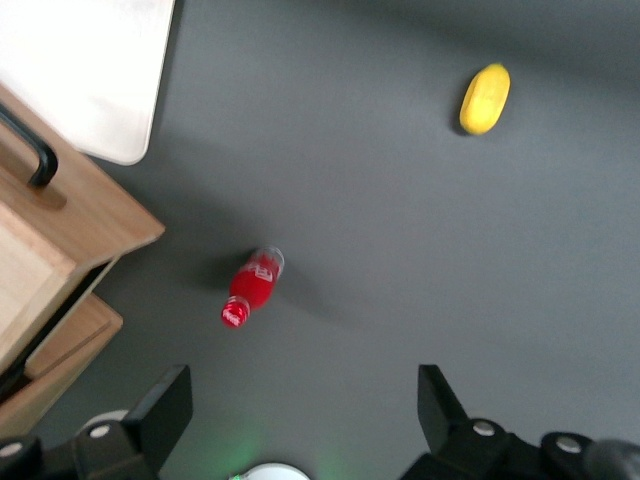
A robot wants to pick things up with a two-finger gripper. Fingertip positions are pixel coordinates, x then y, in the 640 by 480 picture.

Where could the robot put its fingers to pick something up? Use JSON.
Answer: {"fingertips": [[453, 92], [507, 108]]}

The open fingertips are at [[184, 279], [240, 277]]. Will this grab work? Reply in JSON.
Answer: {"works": false, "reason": "misses"}

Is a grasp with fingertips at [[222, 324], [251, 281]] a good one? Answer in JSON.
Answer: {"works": true}

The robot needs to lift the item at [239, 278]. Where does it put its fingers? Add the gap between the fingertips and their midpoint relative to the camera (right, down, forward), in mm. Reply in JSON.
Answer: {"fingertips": [[224, 283], [259, 321]], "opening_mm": 61, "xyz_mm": [-95, 72, 447]}

